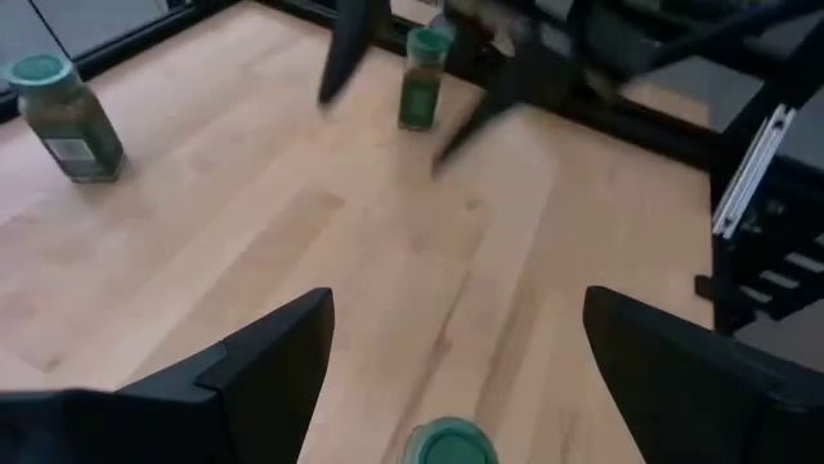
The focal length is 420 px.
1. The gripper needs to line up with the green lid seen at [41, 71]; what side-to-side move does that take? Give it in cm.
left 30.4
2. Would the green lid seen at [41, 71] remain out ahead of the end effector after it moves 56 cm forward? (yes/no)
no
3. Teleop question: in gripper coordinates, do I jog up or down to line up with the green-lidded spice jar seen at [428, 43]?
up
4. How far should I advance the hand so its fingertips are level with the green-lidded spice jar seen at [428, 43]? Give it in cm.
38.8
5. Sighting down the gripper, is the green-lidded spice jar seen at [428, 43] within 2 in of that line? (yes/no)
no
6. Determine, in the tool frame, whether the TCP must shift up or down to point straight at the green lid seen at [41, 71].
up
